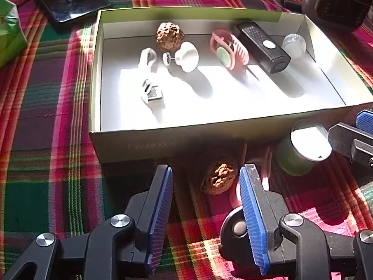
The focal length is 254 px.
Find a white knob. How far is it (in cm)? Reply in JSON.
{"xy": [187, 60], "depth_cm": 21.8}
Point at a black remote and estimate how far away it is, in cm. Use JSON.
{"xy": [262, 41], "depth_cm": 24.9}
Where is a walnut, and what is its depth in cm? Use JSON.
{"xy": [169, 32], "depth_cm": 22.4}
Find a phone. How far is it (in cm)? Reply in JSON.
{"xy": [72, 2], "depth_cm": 27.3}
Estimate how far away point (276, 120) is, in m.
0.169
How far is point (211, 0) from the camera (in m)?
0.339
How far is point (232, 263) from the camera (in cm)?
13.3
